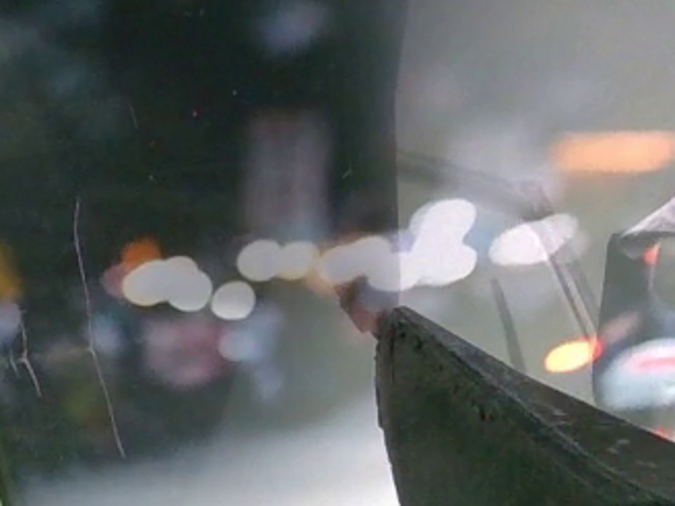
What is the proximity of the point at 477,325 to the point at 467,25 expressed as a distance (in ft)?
0.189

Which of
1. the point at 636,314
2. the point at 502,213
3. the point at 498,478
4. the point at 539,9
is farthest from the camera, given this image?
the point at 636,314

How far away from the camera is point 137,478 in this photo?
0.171 meters

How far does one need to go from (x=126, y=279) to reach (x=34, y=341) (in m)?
0.020

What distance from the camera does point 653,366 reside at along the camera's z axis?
0.178 meters

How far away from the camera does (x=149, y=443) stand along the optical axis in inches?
6.53

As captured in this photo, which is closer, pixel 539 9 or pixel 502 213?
pixel 539 9

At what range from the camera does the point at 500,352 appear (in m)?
0.169

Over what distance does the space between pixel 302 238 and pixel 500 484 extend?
0.053 m

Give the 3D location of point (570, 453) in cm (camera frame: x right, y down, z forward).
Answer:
(2.2, 1.9, 9.3)

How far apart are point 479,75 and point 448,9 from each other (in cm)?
1.2

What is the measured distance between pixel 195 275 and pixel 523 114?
5.5 cm

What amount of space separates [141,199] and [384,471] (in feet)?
0.272

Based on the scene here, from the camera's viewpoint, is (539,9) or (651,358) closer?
(539,9)

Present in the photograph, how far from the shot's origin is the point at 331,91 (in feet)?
0.422

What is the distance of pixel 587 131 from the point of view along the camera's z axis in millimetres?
142

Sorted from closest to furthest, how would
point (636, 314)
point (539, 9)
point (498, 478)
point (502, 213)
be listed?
1. point (498, 478)
2. point (539, 9)
3. point (502, 213)
4. point (636, 314)

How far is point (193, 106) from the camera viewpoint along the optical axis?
12.5 centimetres

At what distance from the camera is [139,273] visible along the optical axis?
14.1 cm

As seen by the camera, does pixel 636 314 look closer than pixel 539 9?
No

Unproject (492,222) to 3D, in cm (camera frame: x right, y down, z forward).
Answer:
(2.4, -0.5, 15.0)

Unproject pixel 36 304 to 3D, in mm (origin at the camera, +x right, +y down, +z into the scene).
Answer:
(-49, 9, 140)

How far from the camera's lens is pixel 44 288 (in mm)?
138
